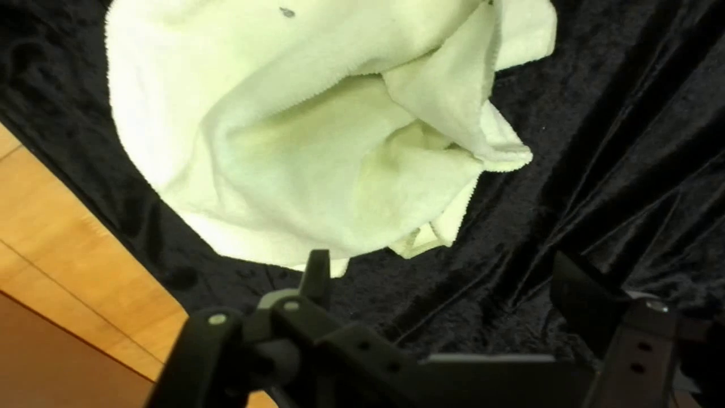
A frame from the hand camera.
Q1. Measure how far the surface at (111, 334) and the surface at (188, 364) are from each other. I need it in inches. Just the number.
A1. 11.8

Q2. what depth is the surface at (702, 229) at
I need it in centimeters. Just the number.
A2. 35.0

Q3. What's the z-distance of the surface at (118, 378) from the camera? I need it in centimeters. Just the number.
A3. 33.9

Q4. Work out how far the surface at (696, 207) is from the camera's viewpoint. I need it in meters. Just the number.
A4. 0.337

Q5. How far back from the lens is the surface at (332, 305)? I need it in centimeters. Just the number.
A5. 34.3

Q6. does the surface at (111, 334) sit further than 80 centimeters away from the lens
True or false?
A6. false

